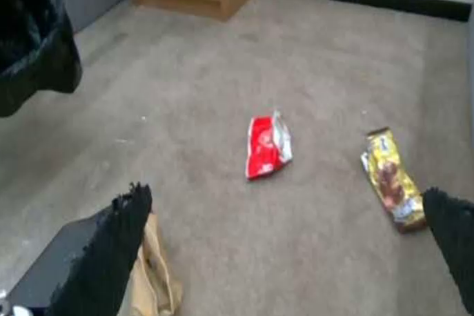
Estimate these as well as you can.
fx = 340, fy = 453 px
Operator: For this image, determine the depth of the yellow-brown wrapper seen at (392, 180).
A: 21 cm
B: 69 cm
C: 38 cm
D: 125 cm
Robot: B
Operator: For this image, determine the depth of the red packet seen at (268, 145).
A: 73 cm
B: 231 cm
C: 107 cm
D: 158 cm
Robot: A
Operator: For this image, determine the depth of the paper bag seen at (153, 281).
A: 5 cm
B: 24 cm
C: 51 cm
D: 11 cm
Robot: C
